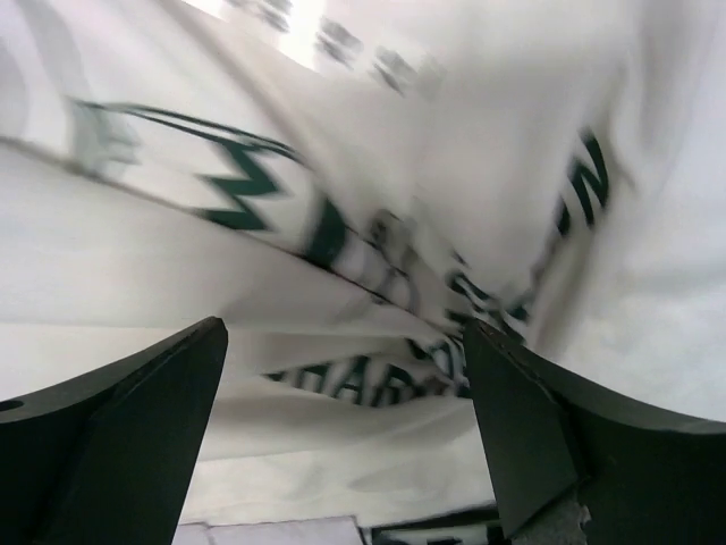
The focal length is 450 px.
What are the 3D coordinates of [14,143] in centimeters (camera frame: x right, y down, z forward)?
(-12.1, -4.7, 15.2)

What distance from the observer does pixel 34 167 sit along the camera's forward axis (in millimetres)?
154

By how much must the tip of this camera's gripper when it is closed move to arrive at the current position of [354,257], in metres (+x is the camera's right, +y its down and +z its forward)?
(0.003, -0.025, 0.017)

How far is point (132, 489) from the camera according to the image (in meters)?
0.090

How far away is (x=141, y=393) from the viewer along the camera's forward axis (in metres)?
0.093

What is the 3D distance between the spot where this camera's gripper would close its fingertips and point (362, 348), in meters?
0.043

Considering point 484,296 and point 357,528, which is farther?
point 357,528

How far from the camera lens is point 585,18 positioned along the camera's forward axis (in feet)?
0.432

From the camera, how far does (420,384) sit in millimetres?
197

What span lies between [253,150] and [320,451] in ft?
0.517

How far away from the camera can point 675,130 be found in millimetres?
147

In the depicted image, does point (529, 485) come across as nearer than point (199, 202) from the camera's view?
Yes

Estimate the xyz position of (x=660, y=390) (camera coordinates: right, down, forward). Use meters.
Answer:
(0.139, 0.052, 0.205)

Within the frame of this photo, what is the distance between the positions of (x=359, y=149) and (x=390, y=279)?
0.051m

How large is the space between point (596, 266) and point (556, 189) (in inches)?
1.50

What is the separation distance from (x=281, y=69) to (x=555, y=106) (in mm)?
89

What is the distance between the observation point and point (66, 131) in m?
0.150

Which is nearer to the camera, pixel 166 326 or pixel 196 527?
pixel 166 326

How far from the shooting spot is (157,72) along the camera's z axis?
0.141 metres

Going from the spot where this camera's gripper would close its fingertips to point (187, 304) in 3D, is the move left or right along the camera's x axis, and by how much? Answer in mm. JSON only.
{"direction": "left", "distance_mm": 64}

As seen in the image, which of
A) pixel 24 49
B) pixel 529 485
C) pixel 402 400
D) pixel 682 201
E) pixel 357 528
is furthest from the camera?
pixel 357 528

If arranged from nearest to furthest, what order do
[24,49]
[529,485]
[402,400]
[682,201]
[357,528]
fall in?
[529,485] → [24,49] → [682,201] → [402,400] → [357,528]

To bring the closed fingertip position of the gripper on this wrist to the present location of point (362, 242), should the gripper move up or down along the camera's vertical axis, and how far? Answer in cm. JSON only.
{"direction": "up", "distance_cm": 3.0}

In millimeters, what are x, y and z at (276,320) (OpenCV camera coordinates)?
(-35, 17, 179)

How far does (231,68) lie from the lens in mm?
140

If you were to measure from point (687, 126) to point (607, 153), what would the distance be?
26 mm

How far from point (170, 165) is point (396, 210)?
0.081 metres
